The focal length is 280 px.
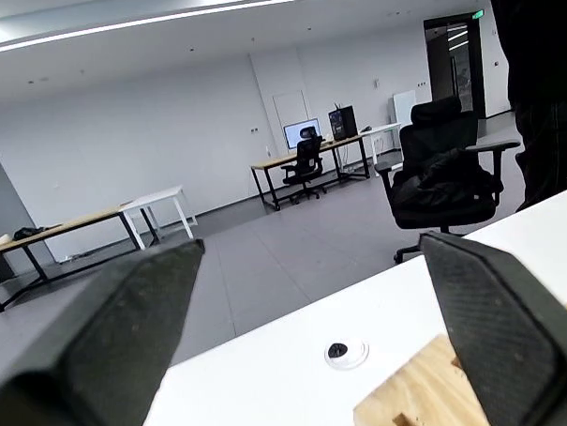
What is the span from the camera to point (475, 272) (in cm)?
6.5

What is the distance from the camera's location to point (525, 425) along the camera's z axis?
1.96 inches

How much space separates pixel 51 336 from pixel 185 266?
3.8 centimetres

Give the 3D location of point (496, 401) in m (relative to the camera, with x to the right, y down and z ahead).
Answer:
(0.047, 0.042, 0.058)

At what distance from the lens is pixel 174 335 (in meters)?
0.08

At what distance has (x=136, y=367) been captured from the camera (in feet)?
0.20

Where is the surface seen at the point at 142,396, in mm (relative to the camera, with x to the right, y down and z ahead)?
(-32, 41, 62)

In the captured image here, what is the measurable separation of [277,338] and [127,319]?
415mm

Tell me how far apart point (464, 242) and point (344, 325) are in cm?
39.5

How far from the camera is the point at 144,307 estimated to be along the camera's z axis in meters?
0.07

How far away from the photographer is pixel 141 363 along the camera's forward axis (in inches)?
2.49

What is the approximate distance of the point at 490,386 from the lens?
0.06 meters

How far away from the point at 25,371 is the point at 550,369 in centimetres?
8.5

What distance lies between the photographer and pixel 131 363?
0.197ft

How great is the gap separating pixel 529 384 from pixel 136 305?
0.08m

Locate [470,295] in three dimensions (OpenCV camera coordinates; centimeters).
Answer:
(4.7, 2.0, 6.8)

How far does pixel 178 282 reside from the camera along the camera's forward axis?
8.1 cm

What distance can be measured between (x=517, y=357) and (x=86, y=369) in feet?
0.27
